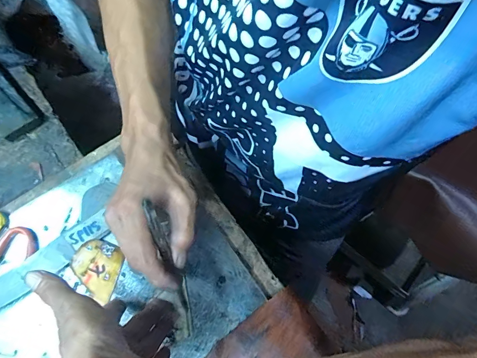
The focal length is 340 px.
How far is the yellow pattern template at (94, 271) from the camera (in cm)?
37.7
